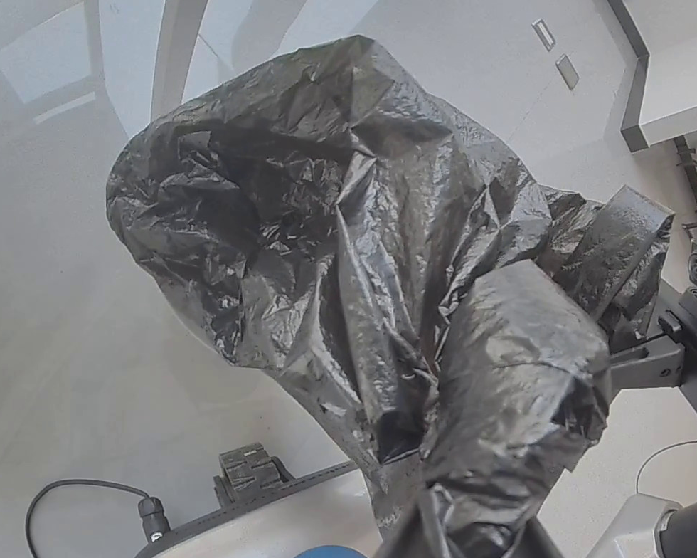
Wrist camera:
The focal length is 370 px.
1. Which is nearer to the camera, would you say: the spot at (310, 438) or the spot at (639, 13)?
The spot at (310, 438)
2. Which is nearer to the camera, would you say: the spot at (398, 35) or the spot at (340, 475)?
The spot at (340, 475)
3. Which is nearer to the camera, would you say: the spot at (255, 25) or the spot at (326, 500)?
The spot at (326, 500)
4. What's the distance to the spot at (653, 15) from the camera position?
1483 millimeters
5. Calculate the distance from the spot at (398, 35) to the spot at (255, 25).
316 millimeters
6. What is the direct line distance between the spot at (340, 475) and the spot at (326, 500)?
31 millimeters
